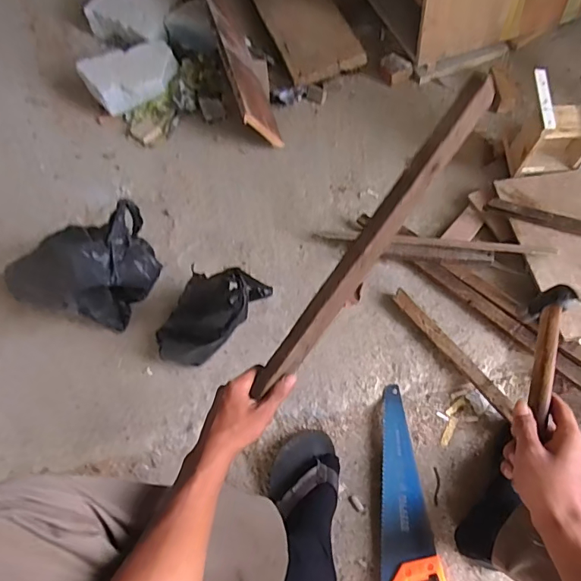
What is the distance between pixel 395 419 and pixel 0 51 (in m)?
1.357

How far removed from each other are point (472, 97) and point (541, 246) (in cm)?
47.1

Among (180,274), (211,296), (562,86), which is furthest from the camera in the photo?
(562,86)

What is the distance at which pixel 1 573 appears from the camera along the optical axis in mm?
371

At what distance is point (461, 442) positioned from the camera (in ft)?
2.560

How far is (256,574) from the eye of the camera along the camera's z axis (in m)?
0.554

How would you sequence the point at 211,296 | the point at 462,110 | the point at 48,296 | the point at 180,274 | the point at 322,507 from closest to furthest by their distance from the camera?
1. the point at 462,110
2. the point at 322,507
3. the point at 211,296
4. the point at 48,296
5. the point at 180,274

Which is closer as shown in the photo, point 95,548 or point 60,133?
point 95,548

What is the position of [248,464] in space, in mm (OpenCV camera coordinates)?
(-75, 322, 822)

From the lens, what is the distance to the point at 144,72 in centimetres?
122.5

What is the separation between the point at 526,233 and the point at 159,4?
42.50 inches

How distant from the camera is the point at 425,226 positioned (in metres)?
0.994

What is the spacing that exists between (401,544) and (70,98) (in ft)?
4.188

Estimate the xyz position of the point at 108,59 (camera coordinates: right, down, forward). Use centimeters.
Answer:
(-39.8, -51.4, 125.2)

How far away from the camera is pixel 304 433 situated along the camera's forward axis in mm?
807

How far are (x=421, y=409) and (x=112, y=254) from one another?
0.577m

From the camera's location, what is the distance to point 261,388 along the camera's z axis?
56.0 centimetres

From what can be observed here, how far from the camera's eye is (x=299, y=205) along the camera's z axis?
1064 millimetres

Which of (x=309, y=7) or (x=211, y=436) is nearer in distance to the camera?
(x=211, y=436)

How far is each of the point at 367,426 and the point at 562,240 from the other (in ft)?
1.771

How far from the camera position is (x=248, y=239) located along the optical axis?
103.7cm

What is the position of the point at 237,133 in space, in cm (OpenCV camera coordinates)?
(-11.0, -35.5, 119.2)

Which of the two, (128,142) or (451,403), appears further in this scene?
(128,142)
